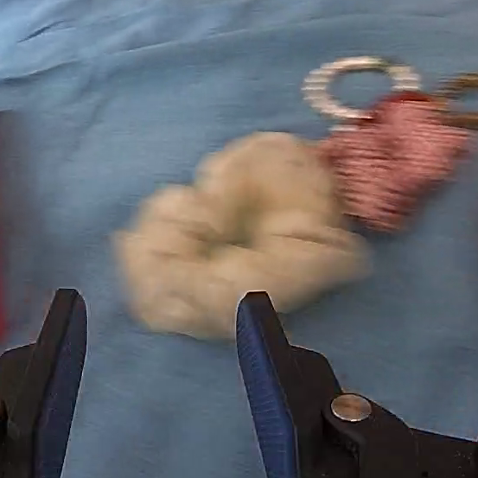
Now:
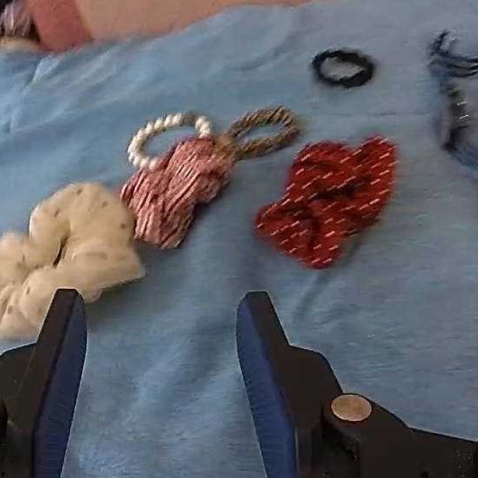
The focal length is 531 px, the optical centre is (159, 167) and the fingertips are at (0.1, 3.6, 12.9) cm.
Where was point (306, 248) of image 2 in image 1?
out of view
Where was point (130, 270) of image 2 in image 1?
[357, 264]
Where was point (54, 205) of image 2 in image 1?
[240, 158]
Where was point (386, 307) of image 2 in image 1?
out of view
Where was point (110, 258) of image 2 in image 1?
[325, 244]
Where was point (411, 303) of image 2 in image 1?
out of view
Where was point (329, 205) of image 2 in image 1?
out of view
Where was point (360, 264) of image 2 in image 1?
out of view
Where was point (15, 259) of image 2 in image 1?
[185, 226]
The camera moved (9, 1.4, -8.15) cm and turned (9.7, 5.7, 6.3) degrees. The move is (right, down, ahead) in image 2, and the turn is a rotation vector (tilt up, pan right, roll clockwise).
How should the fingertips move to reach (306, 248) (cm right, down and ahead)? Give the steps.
In image 1: out of view, so can't triangulate
Depth by eye ≈ 28.5 cm
Right of the camera ≈ 8.2 cm
Down from the camera ≈ 4.5 cm
Offset = (right, down, depth) − fingertips = (8.2, 4.5, 28.5) − (0.1, 3.6, 12.9) = (8.1, 0.9, 15.6) cm
If I closed now, would that point be between the fingertips? no
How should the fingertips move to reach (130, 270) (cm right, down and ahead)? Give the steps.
In image 1: (357, 264)
Lens distortion: large, but it mostly cancels out here
Corrected for the turn = (357, 264) rotated by (-9.7, -5.7, -6.3) degrees = (320, 336)
Parallax in x = 320 − 130 = 190 px
Pixels from centre = 320 − 159 = 161 px
Depth = (focal length × move right − pixels from centre × move ahead) ÷ parallax = (531 × 9 − 161 × (-8.15)) ÷ 190 = (4779 − (-1312.15)) ÷ 190 = 6091.15 ÷ 190 = 32.1 cm
Right of the camera ≈ -1.7 cm
Down from the camera ≈ 6.4 cm
Offset = (right, down, depth) − fingertips = (-1.7, 6.4, 32.1) − (0.1, 3.6, 12.9) = (-1.8, 2.8, 19.2) cm
If I closed now, would that point be between the fingertips? no
